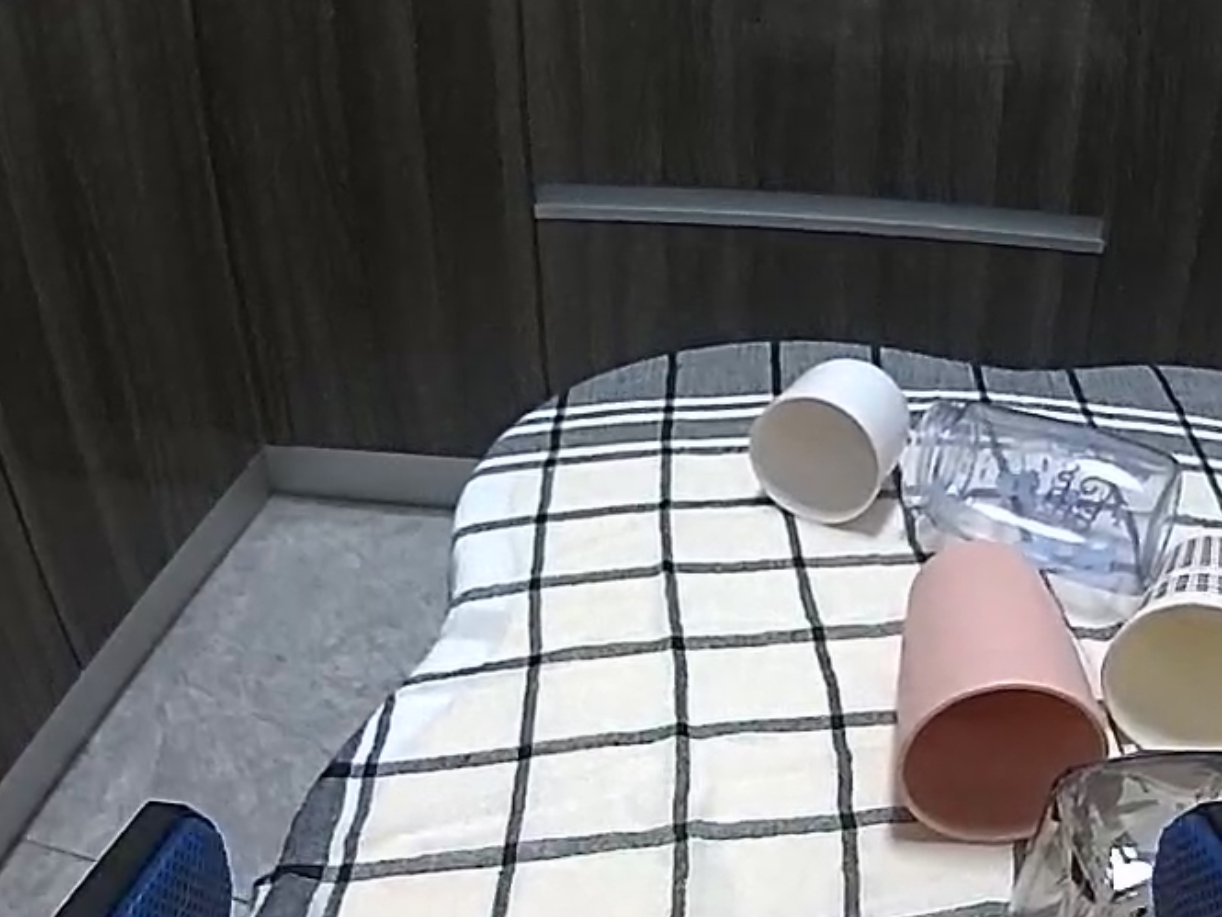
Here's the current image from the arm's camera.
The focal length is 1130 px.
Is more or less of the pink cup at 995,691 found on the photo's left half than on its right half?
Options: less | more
less
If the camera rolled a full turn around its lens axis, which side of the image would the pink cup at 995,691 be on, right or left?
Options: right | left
right
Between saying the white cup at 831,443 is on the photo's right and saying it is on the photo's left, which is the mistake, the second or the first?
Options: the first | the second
the second
